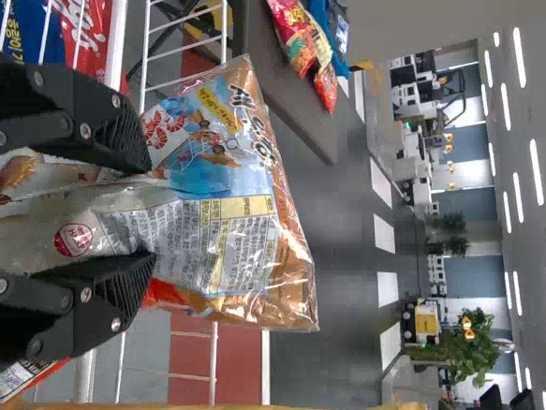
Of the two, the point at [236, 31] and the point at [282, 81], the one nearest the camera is the point at [236, 31].
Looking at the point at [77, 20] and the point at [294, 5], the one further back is the point at [294, 5].
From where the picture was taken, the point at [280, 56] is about 107.7 centimetres away.
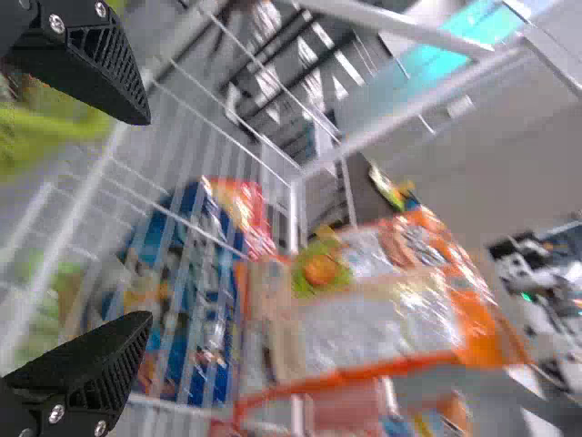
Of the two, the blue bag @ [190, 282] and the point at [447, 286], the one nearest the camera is the point at [447, 286].
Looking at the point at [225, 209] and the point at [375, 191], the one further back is the point at [375, 191].
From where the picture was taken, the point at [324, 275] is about 30.6 centimetres away.
